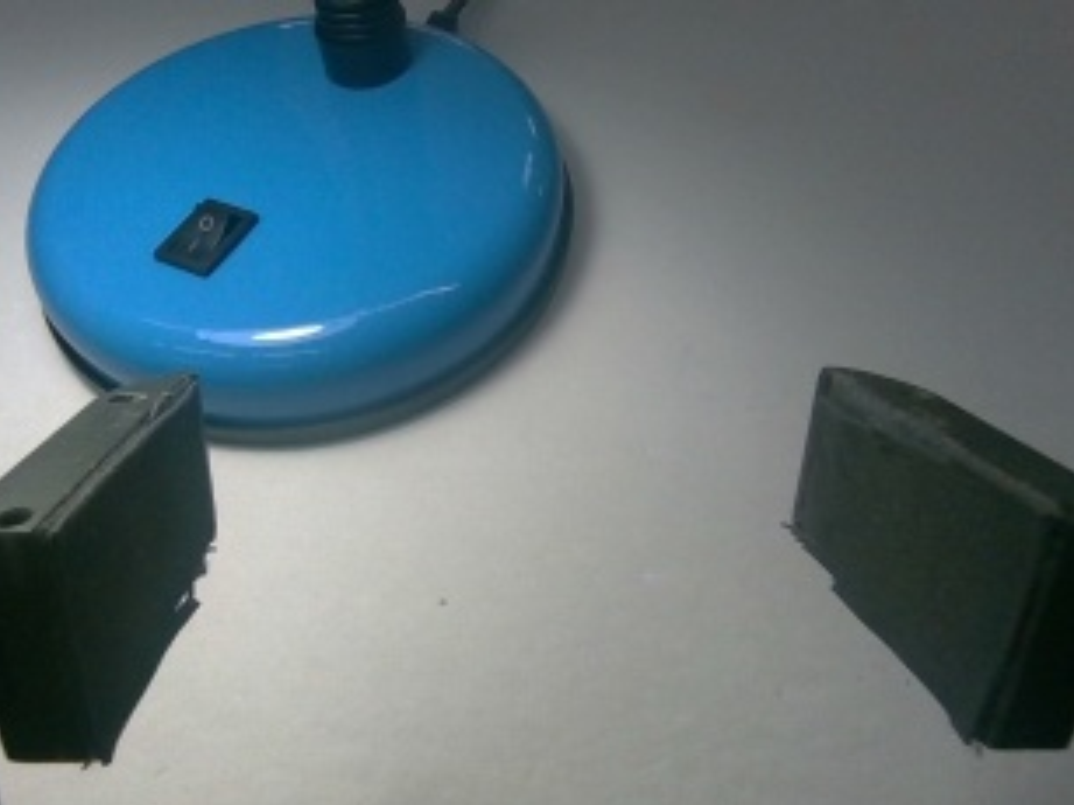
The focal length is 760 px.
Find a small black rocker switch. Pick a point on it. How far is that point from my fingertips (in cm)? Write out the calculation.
Where the fingertips would meet: pixel (510, 463), depth ~ 11.2 cm
Small black rocker switch: pixel (204, 232), depth ~ 17.5 cm
Forward = object depth - fingertip depth = 17.5 - 11.2 = 6.3 cm
Right of the fingertips ~ -6.5 cm
Down from the fingertips ~ -5.0 cm
Straight-line distance = sqrt(forward**2 + right**2 + down**2) = sqrt(6.3**2 + (-6.5)**2 + (-5.0)**2) = 10.3 cm
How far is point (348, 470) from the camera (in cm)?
16.9
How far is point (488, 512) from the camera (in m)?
0.161
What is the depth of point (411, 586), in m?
0.153
